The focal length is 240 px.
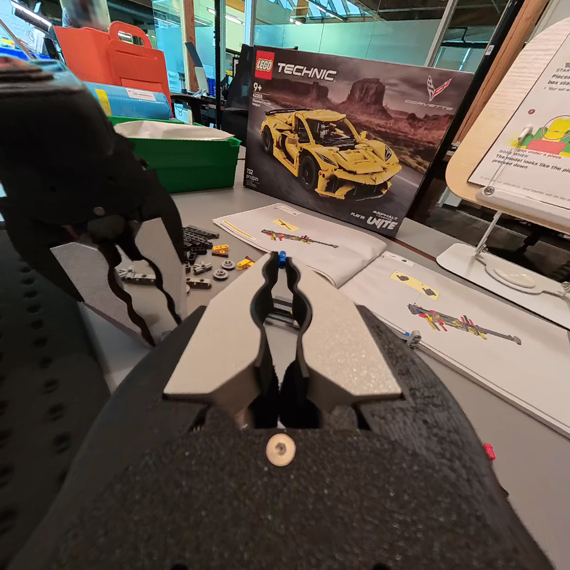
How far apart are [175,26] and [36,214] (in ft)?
21.89

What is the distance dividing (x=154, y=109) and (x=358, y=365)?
134.8 centimetres

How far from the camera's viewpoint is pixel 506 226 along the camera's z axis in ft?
8.74

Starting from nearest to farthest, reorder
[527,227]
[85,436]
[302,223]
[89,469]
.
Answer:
[89,469], [85,436], [302,223], [527,227]

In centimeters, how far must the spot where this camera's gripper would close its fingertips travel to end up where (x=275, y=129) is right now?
47.2

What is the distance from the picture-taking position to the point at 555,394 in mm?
240

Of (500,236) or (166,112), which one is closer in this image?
(166,112)

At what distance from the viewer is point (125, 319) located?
0.606ft

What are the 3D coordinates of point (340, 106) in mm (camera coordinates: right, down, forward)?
(100, -324, 433)

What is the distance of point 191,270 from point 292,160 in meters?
0.35

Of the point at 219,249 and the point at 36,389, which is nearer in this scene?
the point at 36,389

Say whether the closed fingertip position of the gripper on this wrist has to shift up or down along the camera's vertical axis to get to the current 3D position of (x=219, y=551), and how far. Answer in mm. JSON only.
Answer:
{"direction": "down", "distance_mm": 57}

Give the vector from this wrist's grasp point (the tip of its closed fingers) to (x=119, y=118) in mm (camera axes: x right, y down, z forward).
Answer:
(-360, -348, 369)

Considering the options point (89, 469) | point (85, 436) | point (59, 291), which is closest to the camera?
point (89, 469)

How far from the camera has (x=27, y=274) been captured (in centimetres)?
23.2

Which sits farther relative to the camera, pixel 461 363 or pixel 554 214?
pixel 554 214

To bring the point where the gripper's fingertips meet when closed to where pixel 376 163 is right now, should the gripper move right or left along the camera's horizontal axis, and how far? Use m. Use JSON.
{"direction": "right", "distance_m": 0.172}

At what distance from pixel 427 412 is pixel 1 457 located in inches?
8.16

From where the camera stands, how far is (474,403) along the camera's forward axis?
0.726 ft

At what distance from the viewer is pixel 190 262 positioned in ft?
1.04

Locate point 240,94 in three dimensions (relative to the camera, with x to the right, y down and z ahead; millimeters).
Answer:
(-273, -1169, 1470)

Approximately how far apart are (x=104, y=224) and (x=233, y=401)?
16.9 cm

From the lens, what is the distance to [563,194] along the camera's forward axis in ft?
0.99

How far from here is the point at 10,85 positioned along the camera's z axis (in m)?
0.07

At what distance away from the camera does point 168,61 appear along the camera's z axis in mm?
4746

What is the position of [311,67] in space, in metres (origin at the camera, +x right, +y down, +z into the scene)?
(0.048, -0.389, 0.428)

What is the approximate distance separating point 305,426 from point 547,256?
125.46 inches
